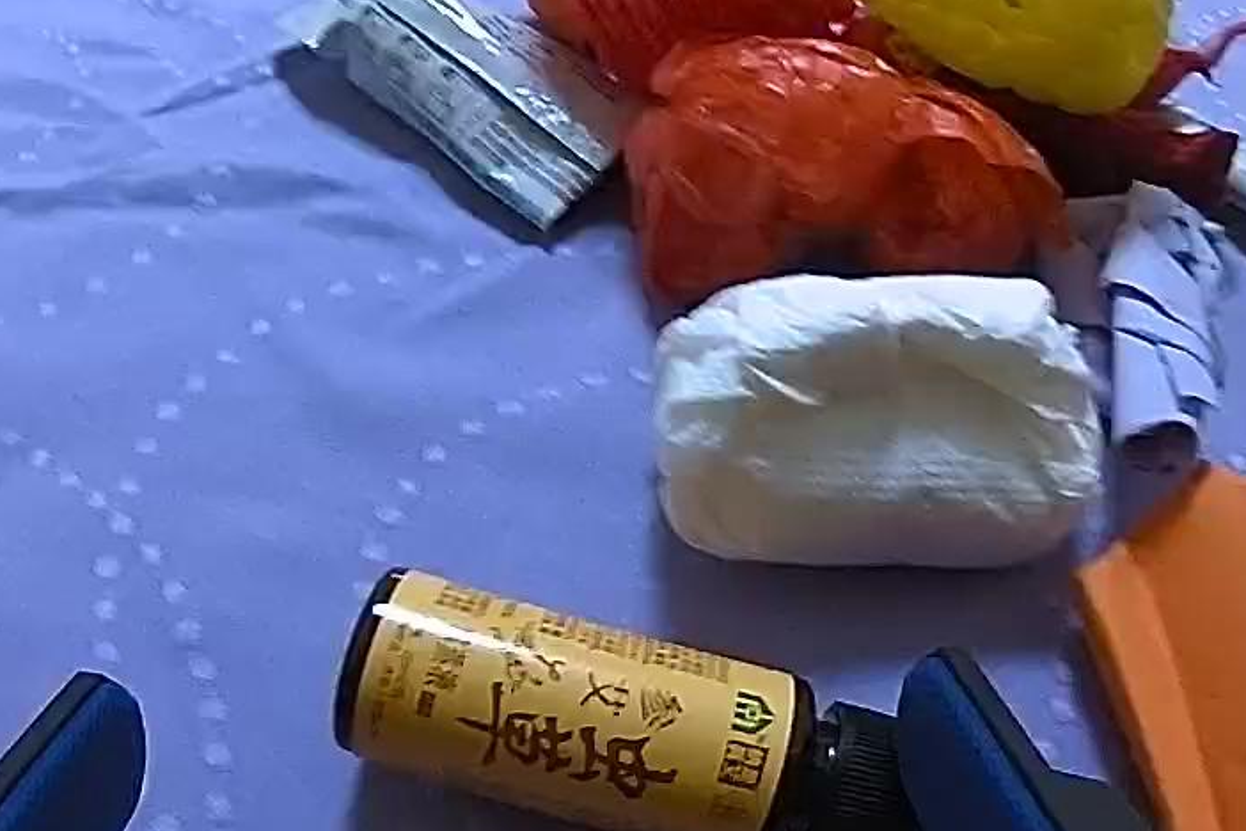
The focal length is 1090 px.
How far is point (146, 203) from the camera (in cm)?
21.1
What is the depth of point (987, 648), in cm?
13.7
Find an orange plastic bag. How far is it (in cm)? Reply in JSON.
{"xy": [771, 155], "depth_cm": 15.3}
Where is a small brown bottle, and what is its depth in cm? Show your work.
Location: (535, 707)
Edges: (613, 830), (665, 641)
Span in pixels = sqrt((665 - 613)^2 + (830 - 641)^2) = 196 px
True span: about 2.2 cm
Depth = focal length * true span / span in pixels = 1090 * 2.2 / 196 = 12.2 cm
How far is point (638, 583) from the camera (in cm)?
14.9
